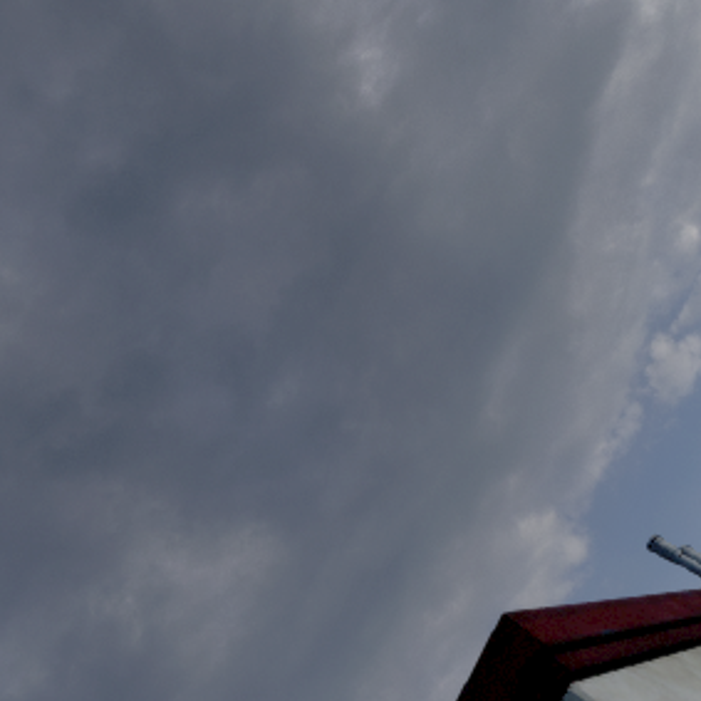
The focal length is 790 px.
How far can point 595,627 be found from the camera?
251 cm

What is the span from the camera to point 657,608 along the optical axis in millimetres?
3020

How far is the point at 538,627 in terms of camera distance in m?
2.30

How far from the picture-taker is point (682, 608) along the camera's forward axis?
10.4ft

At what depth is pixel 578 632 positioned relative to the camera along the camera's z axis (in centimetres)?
240
